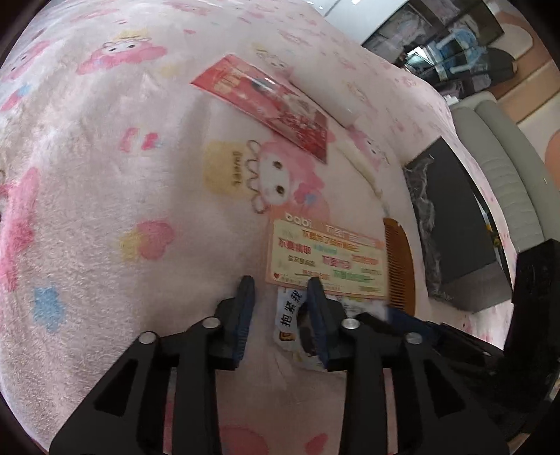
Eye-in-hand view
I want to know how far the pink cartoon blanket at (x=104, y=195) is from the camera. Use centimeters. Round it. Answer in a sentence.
The distance from the camera to the pink cartoon blanket at (x=104, y=195) is 7 centimeters.

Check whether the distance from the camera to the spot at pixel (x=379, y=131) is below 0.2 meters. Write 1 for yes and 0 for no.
0

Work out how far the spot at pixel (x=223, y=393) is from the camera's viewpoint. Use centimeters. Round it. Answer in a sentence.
The camera sees the spot at pixel (x=223, y=393) at a depth of 8 centimeters.

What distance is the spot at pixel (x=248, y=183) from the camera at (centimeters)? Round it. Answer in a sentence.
The z-distance from the camera to the spot at pixel (x=248, y=183) is 13 centimeters.

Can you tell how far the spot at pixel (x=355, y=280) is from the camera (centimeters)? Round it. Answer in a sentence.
The camera is separated from the spot at pixel (x=355, y=280) by 15 centimeters.

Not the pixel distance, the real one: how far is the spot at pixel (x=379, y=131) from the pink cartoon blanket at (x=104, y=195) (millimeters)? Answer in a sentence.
In the real scene, the spot at pixel (x=379, y=131) and the pink cartoon blanket at (x=104, y=195) are separated by 379 millimeters, point to point.

